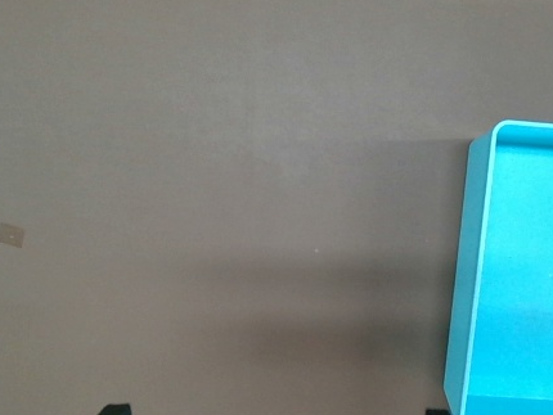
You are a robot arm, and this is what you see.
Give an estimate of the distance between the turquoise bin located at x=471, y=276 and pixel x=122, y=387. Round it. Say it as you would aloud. forty-two centimetres
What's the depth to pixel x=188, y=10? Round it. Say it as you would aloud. fifty-six centimetres
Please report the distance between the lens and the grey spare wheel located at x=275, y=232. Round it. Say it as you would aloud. not in view
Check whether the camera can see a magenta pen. no
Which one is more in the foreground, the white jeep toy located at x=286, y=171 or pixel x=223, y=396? not in frame
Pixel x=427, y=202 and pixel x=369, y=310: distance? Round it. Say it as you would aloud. fourteen centimetres
